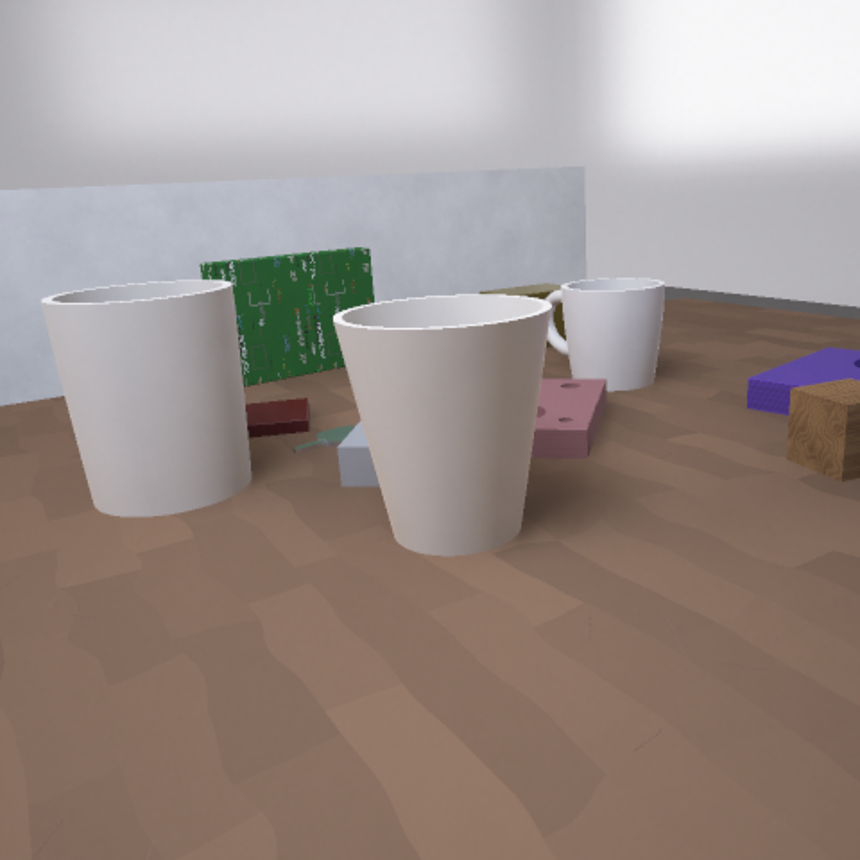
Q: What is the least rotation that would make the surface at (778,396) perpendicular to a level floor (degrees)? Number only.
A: 0
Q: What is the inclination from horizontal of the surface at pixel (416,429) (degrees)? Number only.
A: 80
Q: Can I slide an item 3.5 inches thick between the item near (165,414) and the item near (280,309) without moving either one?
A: Yep
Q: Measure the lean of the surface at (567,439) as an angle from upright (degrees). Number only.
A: 0
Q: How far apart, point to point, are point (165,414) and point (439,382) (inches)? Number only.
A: 6.0
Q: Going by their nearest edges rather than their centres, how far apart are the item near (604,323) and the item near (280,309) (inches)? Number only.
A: 6.0
